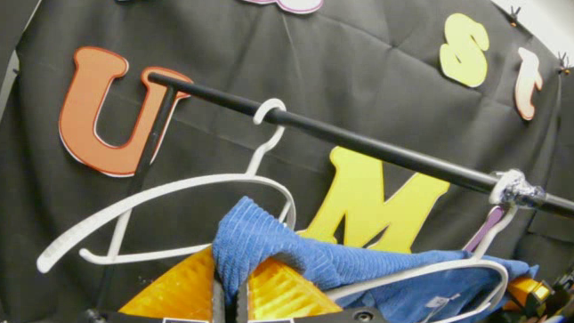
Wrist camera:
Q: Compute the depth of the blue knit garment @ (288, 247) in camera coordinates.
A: I'd estimate 12.5 centimeters.
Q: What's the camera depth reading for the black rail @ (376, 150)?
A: 23.0 centimeters.
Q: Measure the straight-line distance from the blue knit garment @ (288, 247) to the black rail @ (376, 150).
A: They're about 13.9 centimeters apart.
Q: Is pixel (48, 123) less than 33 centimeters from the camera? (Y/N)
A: N
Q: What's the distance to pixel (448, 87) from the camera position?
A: 61.0 centimeters from the camera.
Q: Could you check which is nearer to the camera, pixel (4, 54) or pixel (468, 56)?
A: Pixel (4, 54) is the nearer one.
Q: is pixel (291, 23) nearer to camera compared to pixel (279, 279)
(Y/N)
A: N
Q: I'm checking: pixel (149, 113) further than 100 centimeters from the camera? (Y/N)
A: N
